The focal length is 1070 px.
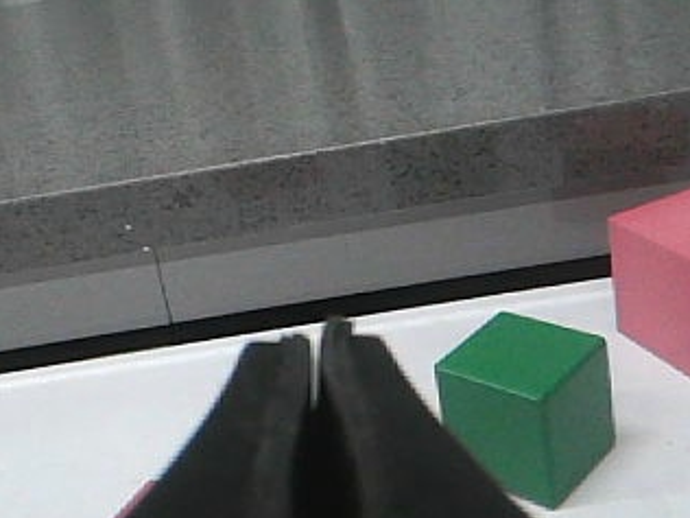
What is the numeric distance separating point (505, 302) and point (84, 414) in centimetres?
21.9

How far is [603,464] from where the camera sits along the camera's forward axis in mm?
433

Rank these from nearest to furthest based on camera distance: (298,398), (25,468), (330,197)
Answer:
(298,398) → (25,468) → (330,197)

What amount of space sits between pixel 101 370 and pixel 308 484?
18.69 inches

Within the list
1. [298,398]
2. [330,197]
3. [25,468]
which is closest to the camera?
[298,398]

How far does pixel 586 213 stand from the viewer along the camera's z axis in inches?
21.79

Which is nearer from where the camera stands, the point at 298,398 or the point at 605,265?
the point at 298,398

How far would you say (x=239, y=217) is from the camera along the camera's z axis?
543mm

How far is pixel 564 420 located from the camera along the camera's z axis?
0.406m

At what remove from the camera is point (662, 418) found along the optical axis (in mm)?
454

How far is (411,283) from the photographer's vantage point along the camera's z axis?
57.6 cm

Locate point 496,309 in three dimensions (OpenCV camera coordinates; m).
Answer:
(0.077, 0.025, 0.554)

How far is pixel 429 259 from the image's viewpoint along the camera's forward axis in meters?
0.569

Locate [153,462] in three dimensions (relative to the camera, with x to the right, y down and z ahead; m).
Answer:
(-0.085, 0.089, 0.483)

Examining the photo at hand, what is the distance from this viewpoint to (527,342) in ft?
1.402

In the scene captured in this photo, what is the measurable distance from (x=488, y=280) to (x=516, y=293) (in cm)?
1.8

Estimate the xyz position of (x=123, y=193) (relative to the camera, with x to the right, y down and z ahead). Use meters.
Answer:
(-0.111, -0.033, 0.534)

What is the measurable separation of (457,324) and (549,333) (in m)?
0.119

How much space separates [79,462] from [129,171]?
0.147m

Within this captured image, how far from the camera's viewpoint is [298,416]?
0.342 feet

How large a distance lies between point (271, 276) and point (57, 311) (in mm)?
116

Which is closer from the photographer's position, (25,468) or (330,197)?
(25,468)
